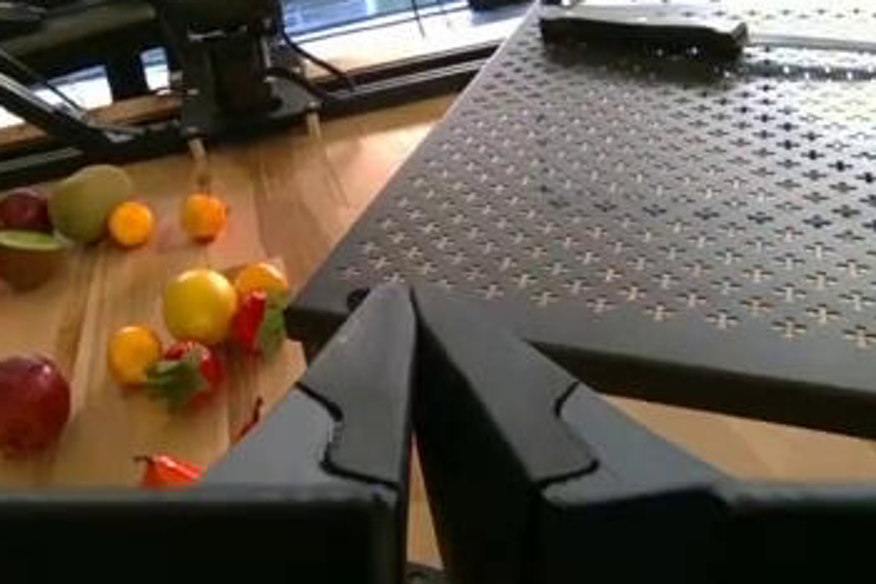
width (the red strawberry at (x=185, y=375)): 3 cm
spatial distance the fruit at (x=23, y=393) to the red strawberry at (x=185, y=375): 8 cm
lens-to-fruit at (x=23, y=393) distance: 40 cm
